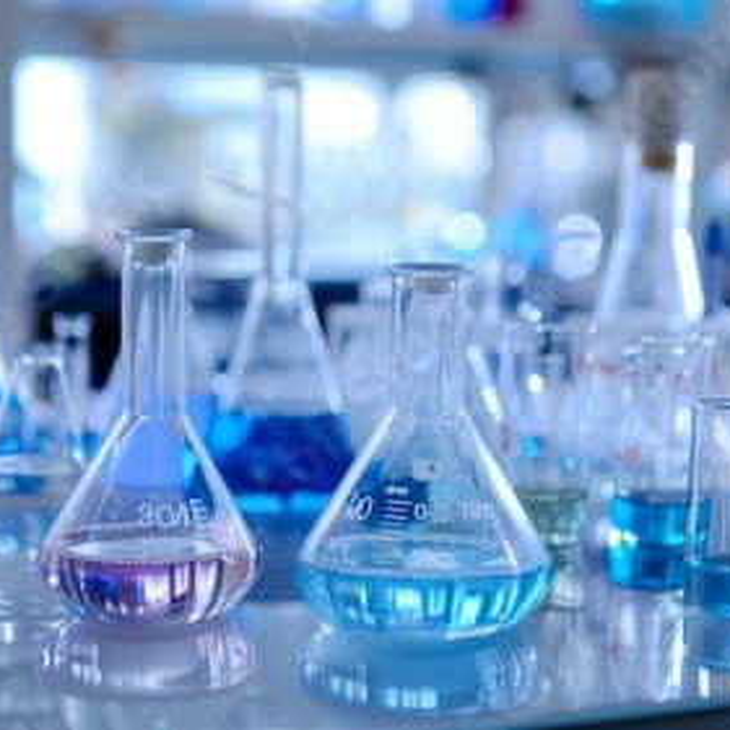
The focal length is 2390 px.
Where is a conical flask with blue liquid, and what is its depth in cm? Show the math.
Pixel: (281, 359)
Edges: (281, 68), (281, 546)
Apparent size = 546 − 68 = 478 px
Physical size ≈ 22.5 cm
Distance = focal length × physical size ÷ apparent size = 2390 × 22.5 ÷ 478 = 112.5 cm
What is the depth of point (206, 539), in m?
0.929
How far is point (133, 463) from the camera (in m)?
0.947
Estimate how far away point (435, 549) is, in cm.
91.0
